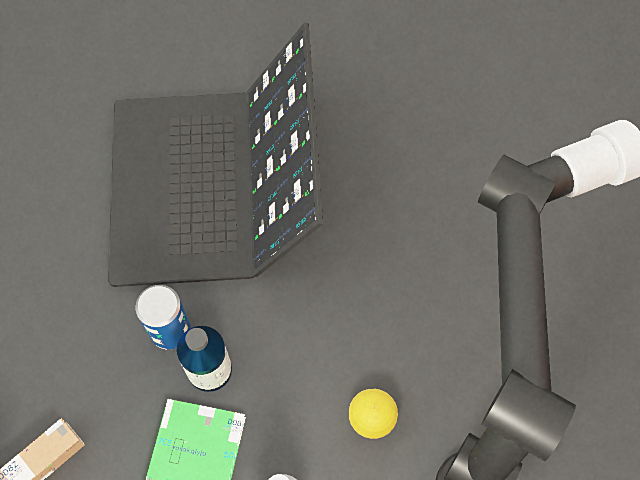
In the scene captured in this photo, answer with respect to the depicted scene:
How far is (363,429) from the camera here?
1296mm

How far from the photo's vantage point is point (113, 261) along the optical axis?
4.750ft

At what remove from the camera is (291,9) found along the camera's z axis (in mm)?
1670

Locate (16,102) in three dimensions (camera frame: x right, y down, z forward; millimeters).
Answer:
(-547, -248, 1587)

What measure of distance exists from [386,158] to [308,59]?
25.0cm

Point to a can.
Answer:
(162,316)

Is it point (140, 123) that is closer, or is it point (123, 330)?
point (123, 330)

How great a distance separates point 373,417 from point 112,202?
575 mm

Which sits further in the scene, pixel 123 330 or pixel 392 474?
pixel 123 330

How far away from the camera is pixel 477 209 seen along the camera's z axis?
59.00 inches

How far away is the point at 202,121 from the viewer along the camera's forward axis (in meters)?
1.556

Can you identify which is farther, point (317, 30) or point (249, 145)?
point (317, 30)

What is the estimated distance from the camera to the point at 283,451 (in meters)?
1.334

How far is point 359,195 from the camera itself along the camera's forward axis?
151.0 centimetres

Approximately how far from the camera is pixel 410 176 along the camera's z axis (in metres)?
1.525

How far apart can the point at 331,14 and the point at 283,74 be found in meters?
0.277

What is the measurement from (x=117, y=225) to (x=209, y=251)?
0.164 metres

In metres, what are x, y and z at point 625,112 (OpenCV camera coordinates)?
(0.547, -0.228, 1.577)
